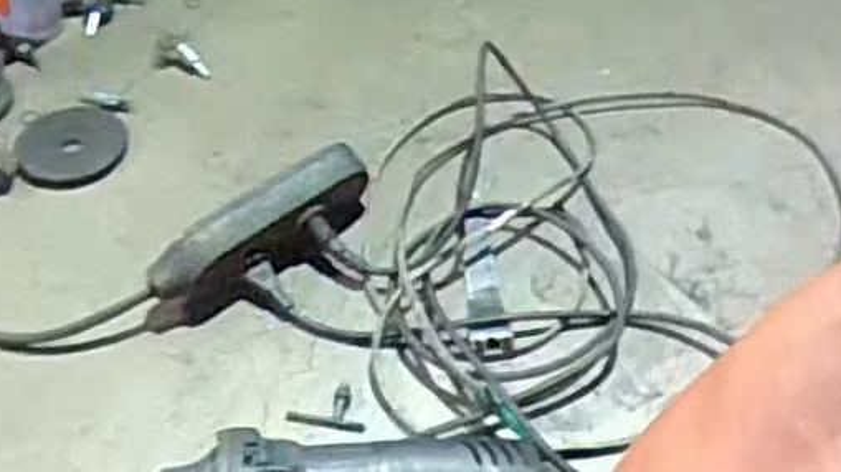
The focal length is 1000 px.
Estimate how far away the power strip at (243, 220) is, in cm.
75.5
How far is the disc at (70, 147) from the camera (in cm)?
85.0
